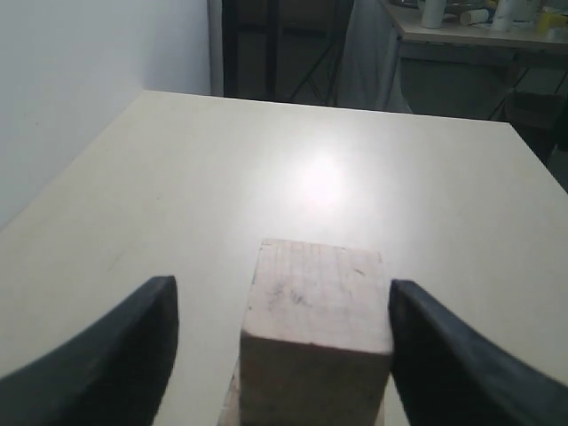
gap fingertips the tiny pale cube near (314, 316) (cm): 1.1
